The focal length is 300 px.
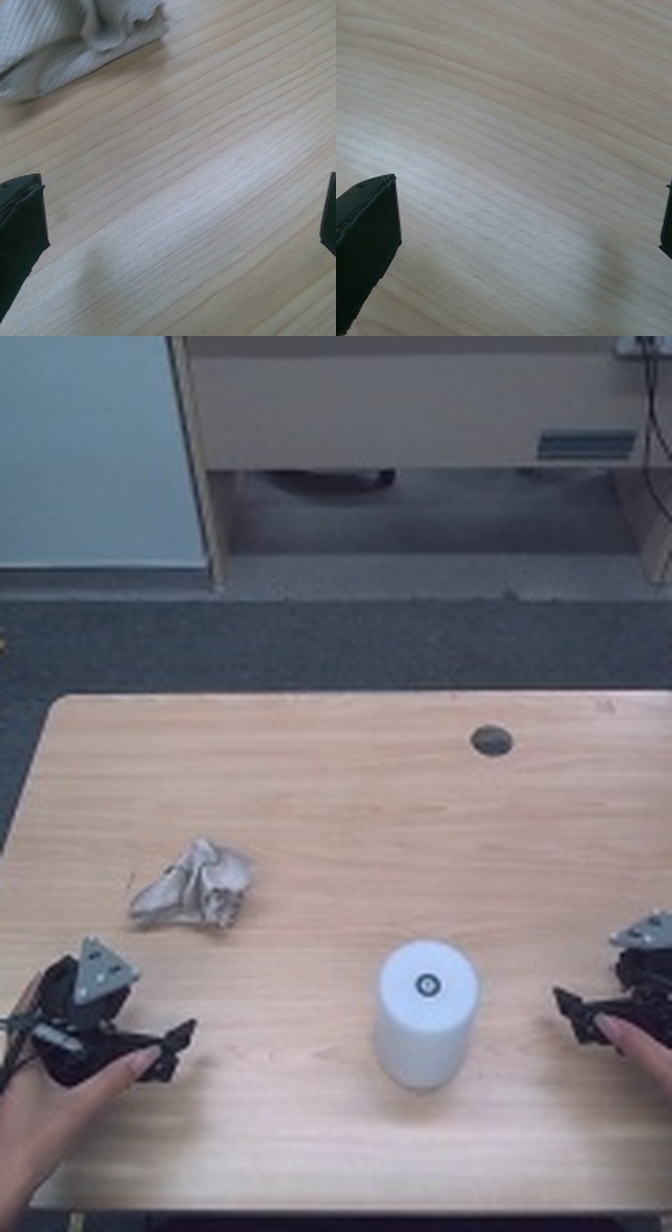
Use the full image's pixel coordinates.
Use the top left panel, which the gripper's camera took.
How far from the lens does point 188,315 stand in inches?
4.57

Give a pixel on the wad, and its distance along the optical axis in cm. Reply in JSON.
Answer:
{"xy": [70, 42], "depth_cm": 16.3}

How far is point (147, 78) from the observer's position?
0.170 metres

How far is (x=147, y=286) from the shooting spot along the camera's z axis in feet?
0.395

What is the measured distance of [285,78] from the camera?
0.172 meters

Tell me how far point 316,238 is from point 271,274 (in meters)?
0.026

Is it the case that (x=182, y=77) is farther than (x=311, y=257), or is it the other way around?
(x=182, y=77)

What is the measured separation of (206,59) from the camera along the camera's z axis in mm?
177

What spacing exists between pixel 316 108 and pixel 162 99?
80 millimetres

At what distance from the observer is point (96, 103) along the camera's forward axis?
16.2cm

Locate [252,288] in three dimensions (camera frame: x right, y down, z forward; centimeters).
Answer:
(3.3, 4.8, 12.1)

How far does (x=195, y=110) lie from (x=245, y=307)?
0.095 metres

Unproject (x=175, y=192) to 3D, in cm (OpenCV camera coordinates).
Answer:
(0.3, 1.1, 13.9)

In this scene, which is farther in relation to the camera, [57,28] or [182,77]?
[182,77]

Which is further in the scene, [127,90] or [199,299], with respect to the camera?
[127,90]

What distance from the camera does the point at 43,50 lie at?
14.9cm

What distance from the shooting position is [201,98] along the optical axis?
164mm

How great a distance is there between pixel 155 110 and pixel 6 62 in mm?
74
